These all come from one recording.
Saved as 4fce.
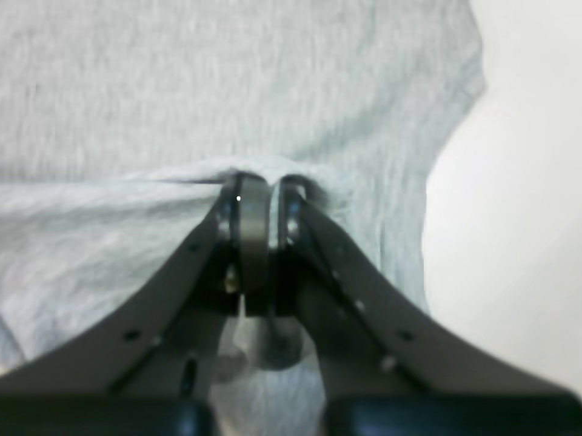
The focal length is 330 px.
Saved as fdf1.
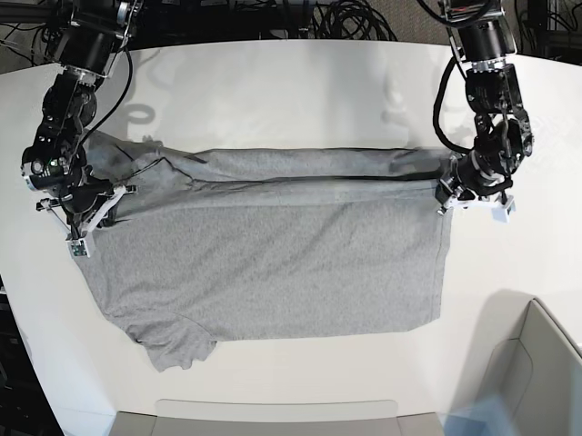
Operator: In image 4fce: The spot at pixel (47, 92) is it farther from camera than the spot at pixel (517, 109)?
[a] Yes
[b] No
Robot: [b] No
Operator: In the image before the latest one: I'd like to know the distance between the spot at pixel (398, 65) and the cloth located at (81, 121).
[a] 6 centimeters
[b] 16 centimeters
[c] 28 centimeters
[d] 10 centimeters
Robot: [b] 16 centimeters
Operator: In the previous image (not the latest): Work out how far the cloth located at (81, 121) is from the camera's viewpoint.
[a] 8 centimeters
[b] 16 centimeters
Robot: [b] 16 centimeters
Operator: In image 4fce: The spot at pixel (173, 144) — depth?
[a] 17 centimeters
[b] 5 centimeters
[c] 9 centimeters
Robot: [a] 17 centimeters
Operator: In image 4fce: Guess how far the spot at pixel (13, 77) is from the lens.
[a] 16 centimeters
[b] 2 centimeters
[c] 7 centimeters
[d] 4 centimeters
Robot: [a] 16 centimeters
